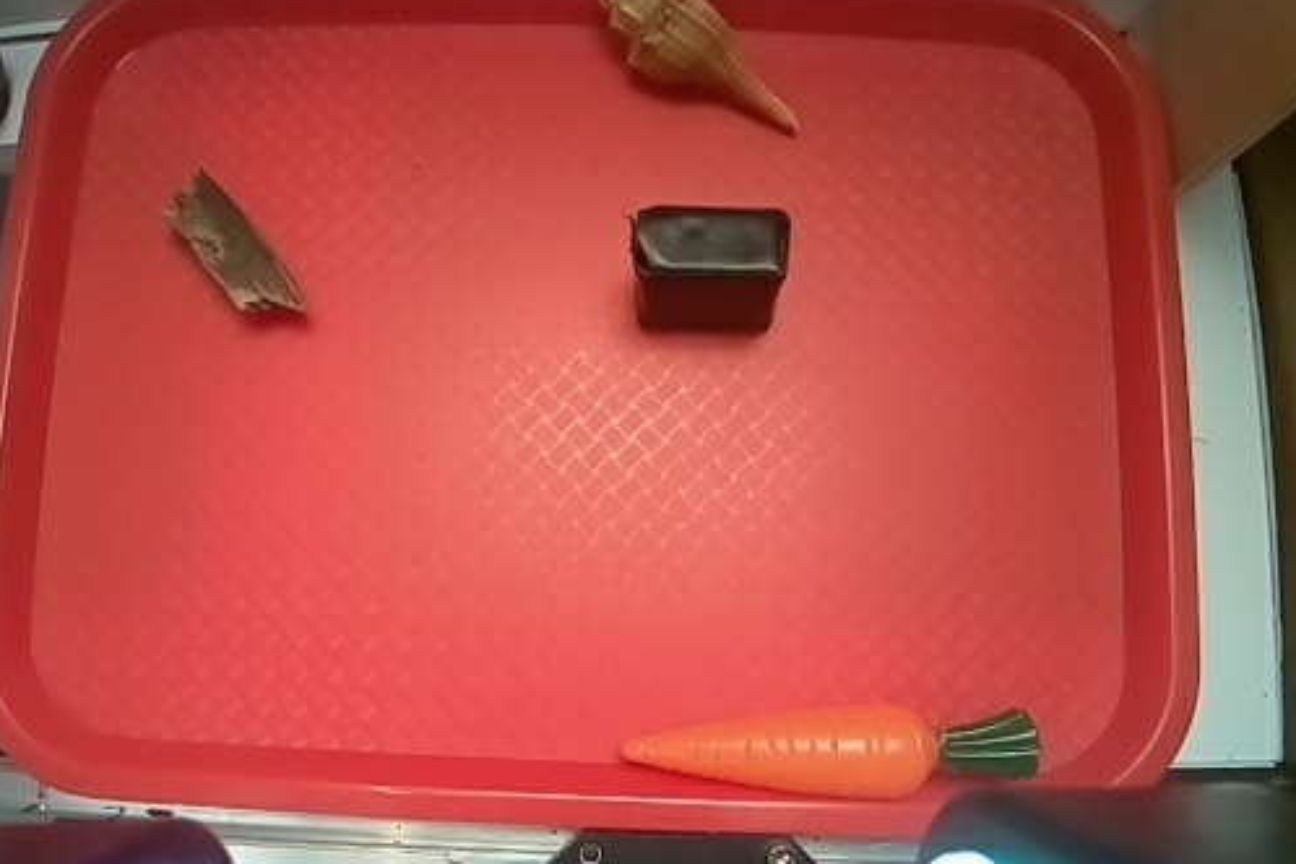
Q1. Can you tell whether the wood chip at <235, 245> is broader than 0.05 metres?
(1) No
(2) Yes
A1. (1)

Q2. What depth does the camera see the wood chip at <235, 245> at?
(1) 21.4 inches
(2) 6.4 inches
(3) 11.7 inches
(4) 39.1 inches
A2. (3)

